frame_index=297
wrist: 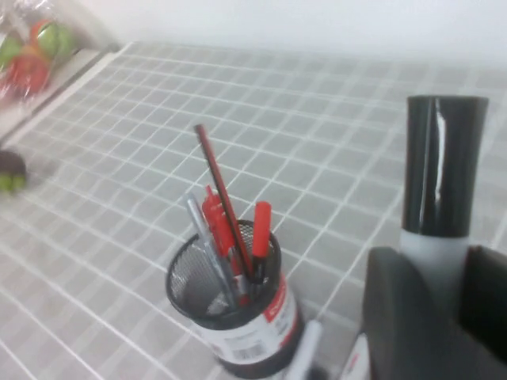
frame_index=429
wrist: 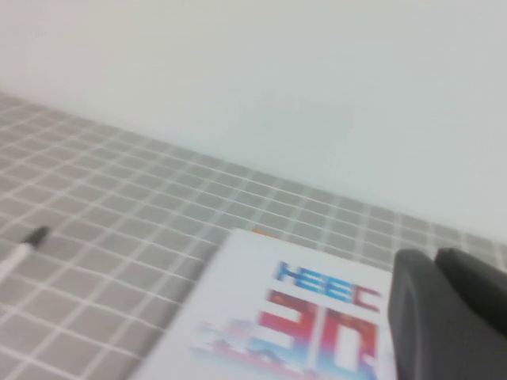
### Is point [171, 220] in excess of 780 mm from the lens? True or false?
false

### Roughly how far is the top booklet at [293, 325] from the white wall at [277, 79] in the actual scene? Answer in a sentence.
I get 391 mm.

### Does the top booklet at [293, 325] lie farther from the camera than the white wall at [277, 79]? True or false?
false

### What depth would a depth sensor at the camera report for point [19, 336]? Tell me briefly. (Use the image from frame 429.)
Around 385 mm.

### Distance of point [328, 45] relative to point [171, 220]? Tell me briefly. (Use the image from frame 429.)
Estimated: 300 mm.

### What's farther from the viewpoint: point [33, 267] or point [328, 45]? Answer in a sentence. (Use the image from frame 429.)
It's point [328, 45].

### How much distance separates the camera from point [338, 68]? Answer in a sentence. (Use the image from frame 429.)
I'd say 626 mm.

